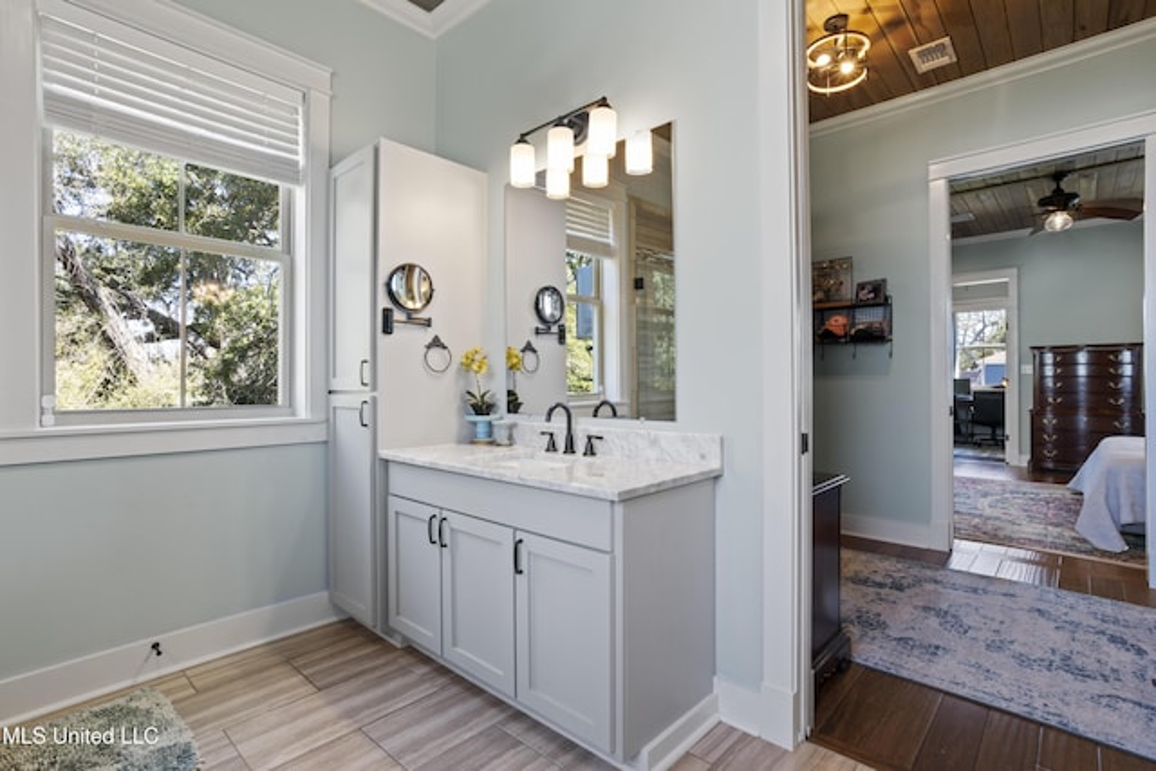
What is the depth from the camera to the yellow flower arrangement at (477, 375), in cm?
276.6
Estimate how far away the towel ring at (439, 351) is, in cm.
265.8
